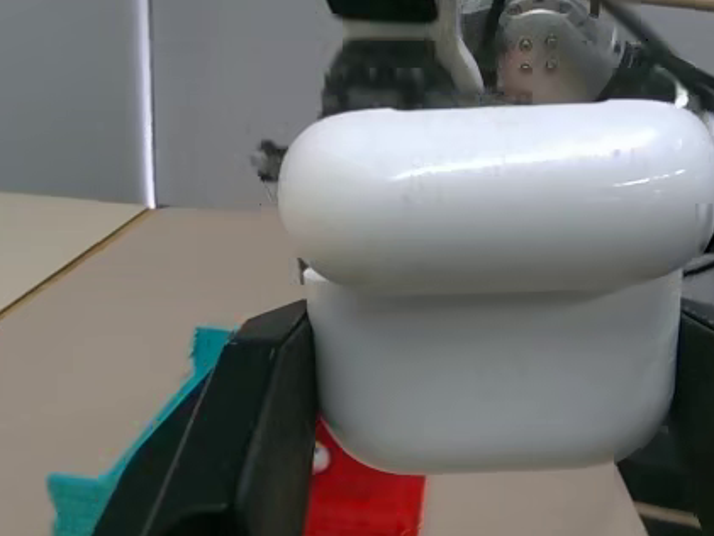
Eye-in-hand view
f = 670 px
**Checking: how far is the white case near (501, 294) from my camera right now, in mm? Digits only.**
83

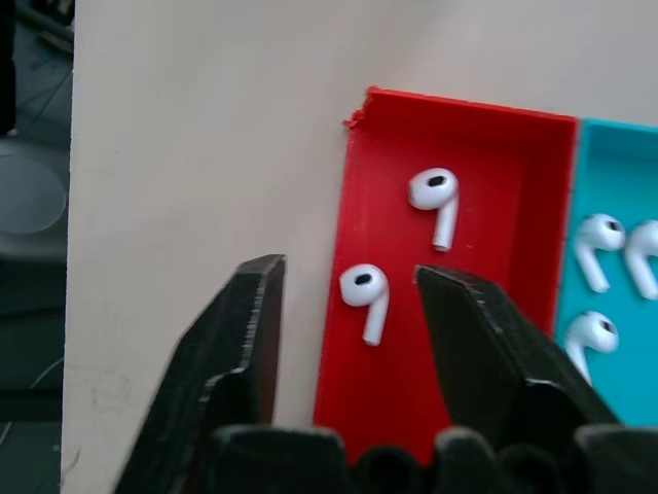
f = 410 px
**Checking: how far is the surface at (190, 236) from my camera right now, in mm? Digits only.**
145

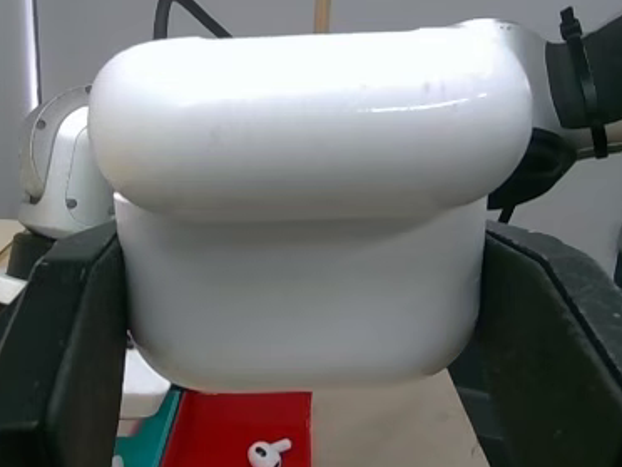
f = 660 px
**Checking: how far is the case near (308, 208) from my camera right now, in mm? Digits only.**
79

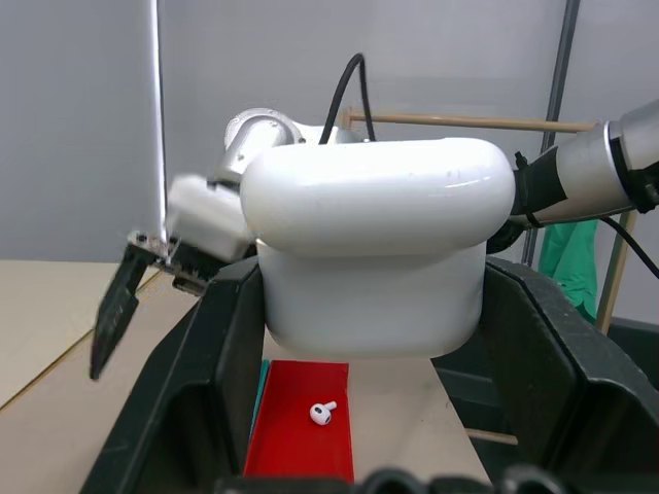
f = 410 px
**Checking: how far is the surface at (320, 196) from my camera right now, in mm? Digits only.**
74

